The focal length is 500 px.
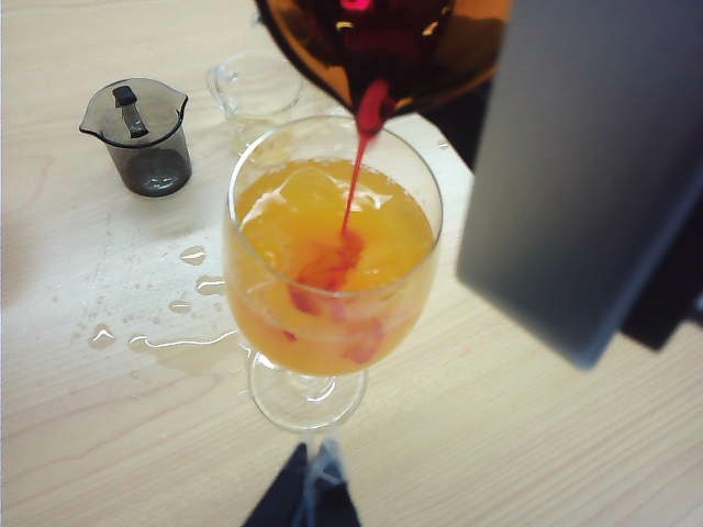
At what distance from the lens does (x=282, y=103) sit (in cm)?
42.3

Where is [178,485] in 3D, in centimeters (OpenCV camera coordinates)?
(-10.3, 12.5, 28.3)

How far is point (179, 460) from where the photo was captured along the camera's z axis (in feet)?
0.948

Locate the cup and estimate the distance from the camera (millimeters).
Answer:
(374,33), 117 millimeters

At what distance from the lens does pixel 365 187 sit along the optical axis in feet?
0.586

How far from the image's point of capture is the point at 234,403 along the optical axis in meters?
0.307

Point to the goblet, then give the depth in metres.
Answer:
(330, 253), 0.166 metres

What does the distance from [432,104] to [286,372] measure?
234 mm

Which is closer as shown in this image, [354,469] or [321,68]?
[321,68]

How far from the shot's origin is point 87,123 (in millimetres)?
314

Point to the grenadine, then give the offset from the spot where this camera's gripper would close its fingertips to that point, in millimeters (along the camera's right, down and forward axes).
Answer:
(374, 108), offset (12, -74, 19)

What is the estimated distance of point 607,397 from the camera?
1.131ft

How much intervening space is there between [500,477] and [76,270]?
0.995 ft

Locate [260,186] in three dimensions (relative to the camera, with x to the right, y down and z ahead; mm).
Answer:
(-34, -27, 172)

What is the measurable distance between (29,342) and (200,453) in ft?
0.418

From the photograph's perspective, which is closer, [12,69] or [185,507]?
[185,507]

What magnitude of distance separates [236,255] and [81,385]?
0.208 meters

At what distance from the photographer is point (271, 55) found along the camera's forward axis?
0.445 meters

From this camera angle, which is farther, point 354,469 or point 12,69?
point 12,69

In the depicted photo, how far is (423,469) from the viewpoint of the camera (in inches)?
12.05
